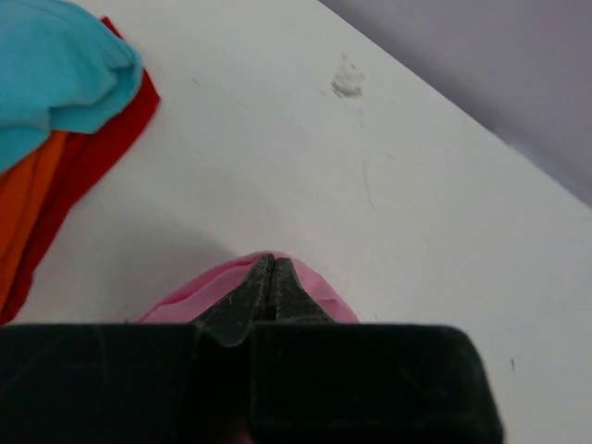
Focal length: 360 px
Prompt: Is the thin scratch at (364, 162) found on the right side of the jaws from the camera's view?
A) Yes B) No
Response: A

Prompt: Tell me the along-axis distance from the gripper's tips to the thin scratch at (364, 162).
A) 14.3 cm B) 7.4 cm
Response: A

